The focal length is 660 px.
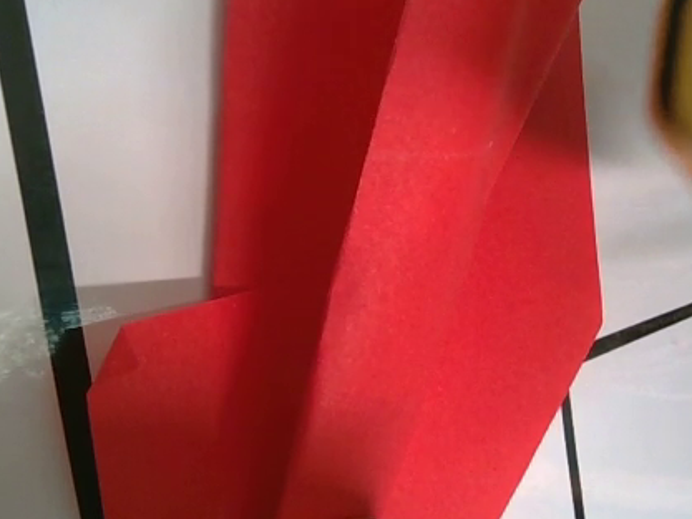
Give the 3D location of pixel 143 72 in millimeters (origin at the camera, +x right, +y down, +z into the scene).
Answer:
(-25, -23, 83)

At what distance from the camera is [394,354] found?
0.303 feet

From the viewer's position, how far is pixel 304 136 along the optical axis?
0.09 metres

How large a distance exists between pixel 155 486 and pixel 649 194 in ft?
0.49

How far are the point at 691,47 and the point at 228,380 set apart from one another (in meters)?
0.06

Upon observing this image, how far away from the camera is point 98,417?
0.242 ft

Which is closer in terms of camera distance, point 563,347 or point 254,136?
point 254,136

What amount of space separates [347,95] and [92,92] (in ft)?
0.12

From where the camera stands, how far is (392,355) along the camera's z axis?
9.2 cm

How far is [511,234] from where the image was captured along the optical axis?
0.13 meters

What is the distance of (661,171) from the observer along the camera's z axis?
181mm

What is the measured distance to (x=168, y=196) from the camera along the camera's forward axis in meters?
0.08

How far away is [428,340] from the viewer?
0.10 meters

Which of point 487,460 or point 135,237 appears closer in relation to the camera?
point 135,237

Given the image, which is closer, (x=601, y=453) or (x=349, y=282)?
(x=349, y=282)

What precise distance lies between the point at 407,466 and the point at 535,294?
0.152 ft

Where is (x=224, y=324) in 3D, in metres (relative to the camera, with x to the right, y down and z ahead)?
(-0.015, 0.008, 0.084)
